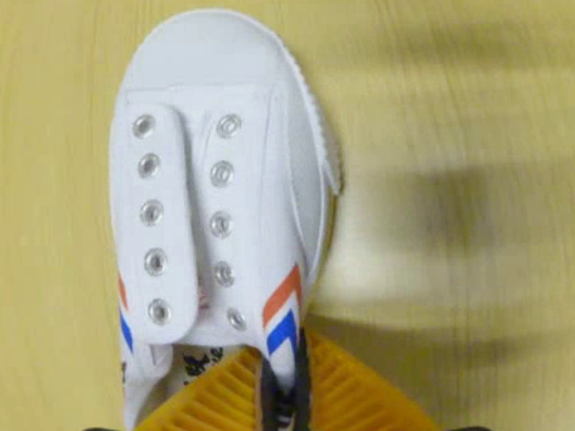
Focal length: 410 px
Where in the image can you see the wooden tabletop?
(550,81)
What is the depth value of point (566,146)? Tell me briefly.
About 5.3 inches from the camera.
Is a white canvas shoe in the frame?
yes
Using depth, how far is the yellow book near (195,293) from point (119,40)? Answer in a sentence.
I can't find the yellow book in this picture.
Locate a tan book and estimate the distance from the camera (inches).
This image doesn't seem to have a tan book in it.
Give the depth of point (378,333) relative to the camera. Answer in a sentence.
I'd say 5.9 inches.
